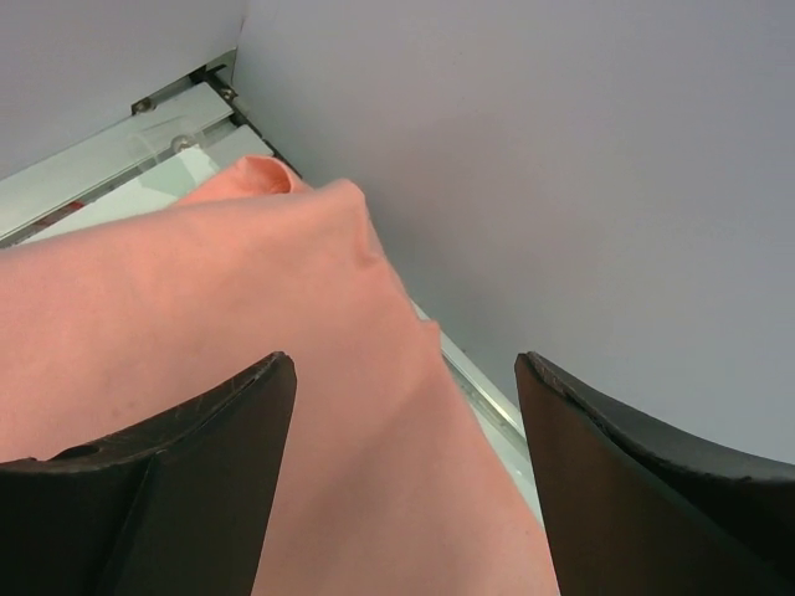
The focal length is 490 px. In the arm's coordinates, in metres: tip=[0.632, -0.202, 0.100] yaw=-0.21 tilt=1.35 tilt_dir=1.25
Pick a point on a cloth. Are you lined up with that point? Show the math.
Cloth: at (131, 316)
Spot straight below the gripper: (354, 398)
Gap right in the picture ≈ -0.079 m
Gap up in the picture ≈ 0.015 m
Picture right, in the arm's axes = (cos(yaw), sin(yaw)) = (cos(-0.21), sin(-0.21)) = (0.978, -0.208)
Picture up, in the arm's axes = (-sin(yaw), cos(yaw)) = (0.208, 0.978)
Move = gap right × picture right + gap up × picture up = -0.079 × (0.978, -0.208) + 0.015 × (0.208, 0.978) = (-0.074, 0.031) m
Goal = tip + move = (0.632, -0.202) + (-0.074, 0.031) = (0.558, -0.171) m
Length of the move = √((-0.074)² + 0.031²) = 0.080 m
Lined up (within 0.02 m)? 0.080 ≥ 0.02, so no
